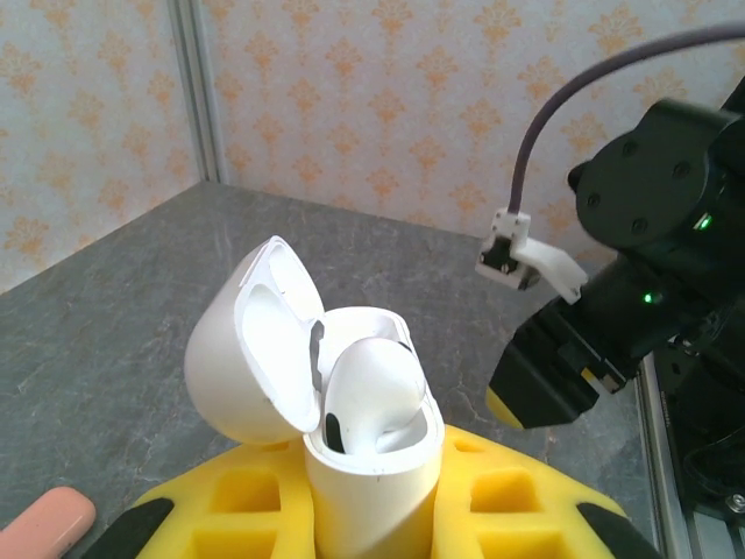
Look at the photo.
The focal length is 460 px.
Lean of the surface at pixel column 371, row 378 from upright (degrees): 48 degrees
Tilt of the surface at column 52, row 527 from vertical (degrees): 84 degrees
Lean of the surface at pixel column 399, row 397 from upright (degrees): 26 degrees
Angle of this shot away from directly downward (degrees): 55 degrees
